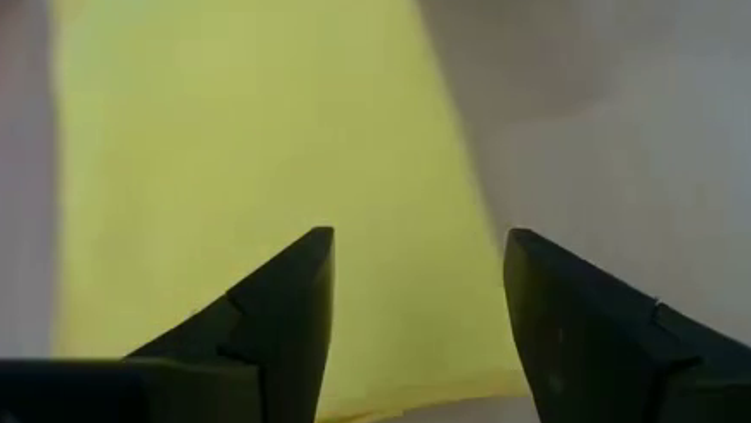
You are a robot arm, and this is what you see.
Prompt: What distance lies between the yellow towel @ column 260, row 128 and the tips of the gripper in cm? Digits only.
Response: 11.2

